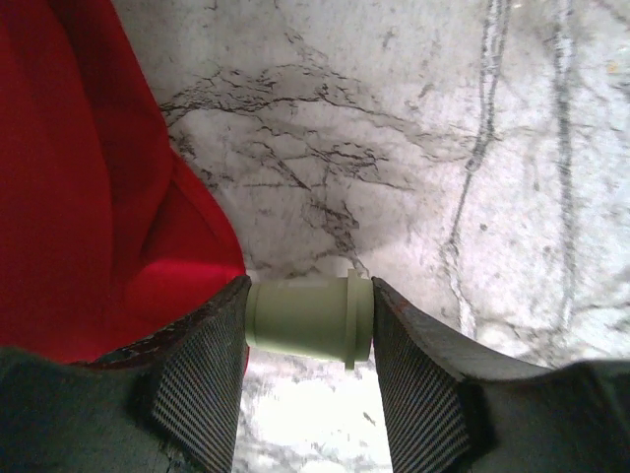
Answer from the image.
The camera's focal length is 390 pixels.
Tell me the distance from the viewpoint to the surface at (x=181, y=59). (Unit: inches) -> That's 5.6 in.
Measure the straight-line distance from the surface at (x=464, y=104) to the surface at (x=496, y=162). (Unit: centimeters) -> About 2.8 cm.
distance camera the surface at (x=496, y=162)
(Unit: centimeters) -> 16.1 cm.
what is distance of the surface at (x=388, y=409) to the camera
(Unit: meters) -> Its depth is about 0.109 m.
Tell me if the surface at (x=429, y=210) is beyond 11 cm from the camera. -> yes
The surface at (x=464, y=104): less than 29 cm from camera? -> yes
